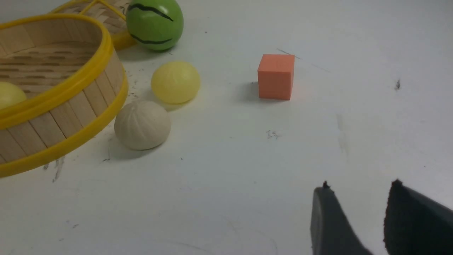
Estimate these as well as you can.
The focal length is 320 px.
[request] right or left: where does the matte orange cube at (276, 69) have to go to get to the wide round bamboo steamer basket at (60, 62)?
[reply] left
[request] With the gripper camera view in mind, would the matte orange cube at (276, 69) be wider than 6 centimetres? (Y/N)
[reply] N
